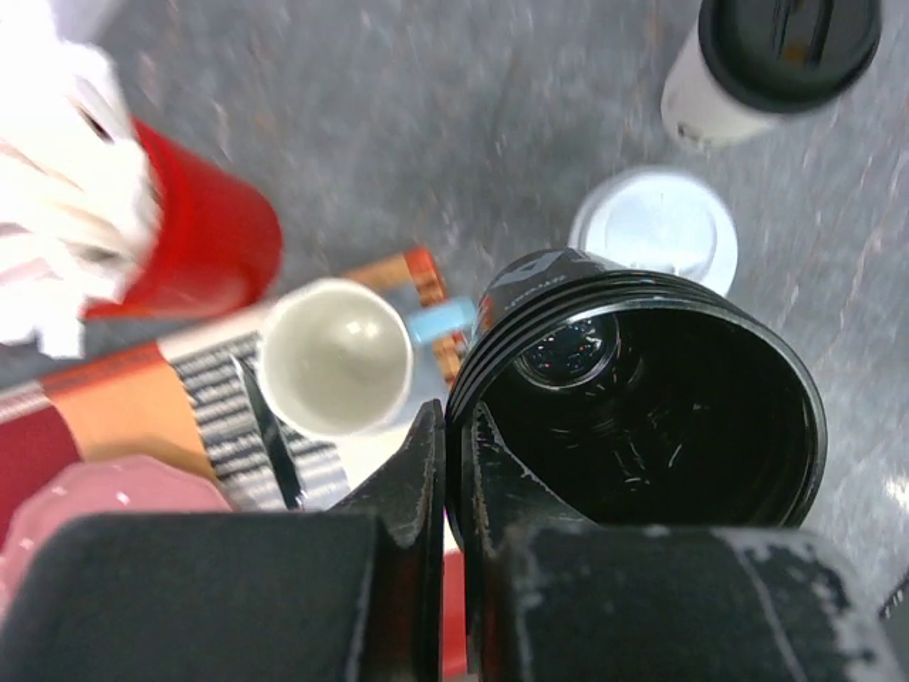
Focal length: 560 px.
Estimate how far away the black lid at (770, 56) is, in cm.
26.2
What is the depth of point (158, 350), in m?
0.392
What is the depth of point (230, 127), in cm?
39.9
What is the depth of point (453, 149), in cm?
39.4
